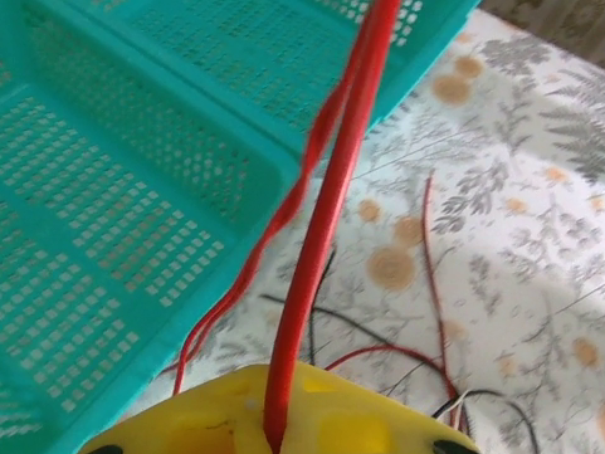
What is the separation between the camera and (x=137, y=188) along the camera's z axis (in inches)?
16.62

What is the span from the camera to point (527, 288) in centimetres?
42.3

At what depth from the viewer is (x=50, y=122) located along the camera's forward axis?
443 millimetres

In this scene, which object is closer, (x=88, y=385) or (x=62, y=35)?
(x=88, y=385)

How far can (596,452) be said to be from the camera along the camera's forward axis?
0.371 m

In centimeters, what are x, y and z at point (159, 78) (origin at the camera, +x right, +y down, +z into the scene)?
(-10.5, -10.9, 34.9)

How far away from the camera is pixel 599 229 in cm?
45.6

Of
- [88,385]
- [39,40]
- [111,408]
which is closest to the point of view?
[111,408]

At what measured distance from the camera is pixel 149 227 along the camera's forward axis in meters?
0.408

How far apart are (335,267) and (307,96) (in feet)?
0.596

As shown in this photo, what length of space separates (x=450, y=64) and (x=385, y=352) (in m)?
0.322

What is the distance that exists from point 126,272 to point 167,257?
35mm

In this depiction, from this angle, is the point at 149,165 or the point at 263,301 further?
the point at 149,165

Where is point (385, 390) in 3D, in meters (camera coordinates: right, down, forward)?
(0.061, 0.122, 0.374)

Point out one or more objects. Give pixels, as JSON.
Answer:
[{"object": "red cable", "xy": [346, 159]}]

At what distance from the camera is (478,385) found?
383mm

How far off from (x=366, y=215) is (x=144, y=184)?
0.653 ft

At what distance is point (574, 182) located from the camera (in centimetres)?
47.7
